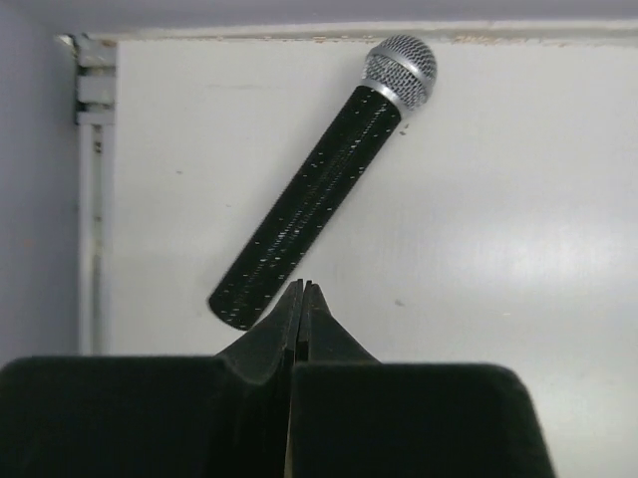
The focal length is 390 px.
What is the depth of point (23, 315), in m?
0.283
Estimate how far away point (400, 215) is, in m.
0.292
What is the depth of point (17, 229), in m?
0.278
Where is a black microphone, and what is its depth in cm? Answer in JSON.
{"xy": [324, 184], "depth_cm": 25.9}
